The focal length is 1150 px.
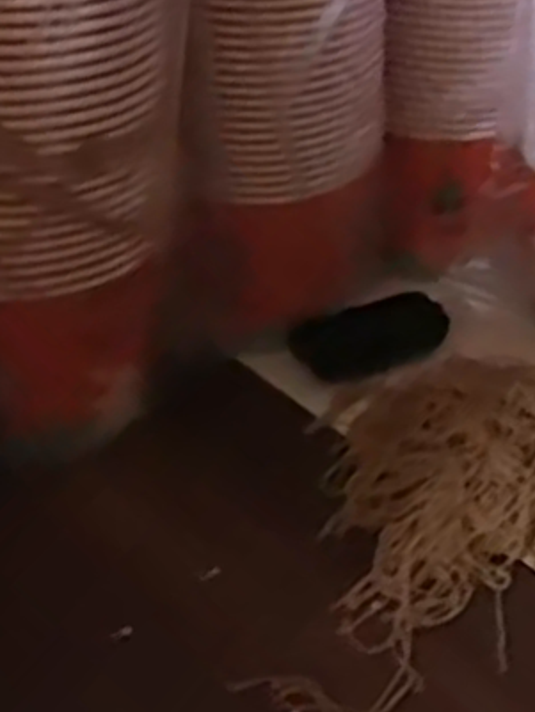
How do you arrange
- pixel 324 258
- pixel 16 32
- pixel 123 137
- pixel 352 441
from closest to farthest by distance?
pixel 16 32, pixel 123 137, pixel 352 441, pixel 324 258

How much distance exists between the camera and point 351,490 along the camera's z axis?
716mm

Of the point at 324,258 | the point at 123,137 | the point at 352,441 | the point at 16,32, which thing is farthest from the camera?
the point at 324,258

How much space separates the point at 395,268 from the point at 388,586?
295 mm

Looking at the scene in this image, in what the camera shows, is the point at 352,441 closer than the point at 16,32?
No

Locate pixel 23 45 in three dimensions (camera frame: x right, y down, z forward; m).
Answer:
(-0.118, -0.151, 0.552)

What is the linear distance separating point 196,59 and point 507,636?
360mm

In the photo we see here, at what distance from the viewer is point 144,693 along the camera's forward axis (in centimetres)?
62.4

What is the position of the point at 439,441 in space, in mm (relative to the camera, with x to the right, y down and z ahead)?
(102, 50, 682)

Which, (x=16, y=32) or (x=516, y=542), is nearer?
(x=16, y=32)

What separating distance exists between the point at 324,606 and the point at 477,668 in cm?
8.8

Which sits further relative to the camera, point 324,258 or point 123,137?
point 324,258

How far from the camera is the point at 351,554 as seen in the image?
0.676 meters

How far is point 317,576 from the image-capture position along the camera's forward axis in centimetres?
66.8

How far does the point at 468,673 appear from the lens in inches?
23.92

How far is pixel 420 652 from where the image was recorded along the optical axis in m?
0.614

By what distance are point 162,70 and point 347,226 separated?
24.0 centimetres

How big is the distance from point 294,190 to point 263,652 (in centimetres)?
28.4

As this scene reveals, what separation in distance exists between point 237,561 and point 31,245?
216mm

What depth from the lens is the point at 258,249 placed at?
760mm

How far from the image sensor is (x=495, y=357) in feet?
2.809

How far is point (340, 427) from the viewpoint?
77.2cm

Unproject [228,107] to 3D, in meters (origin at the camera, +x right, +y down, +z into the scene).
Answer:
(-0.023, -0.149, 0.680)
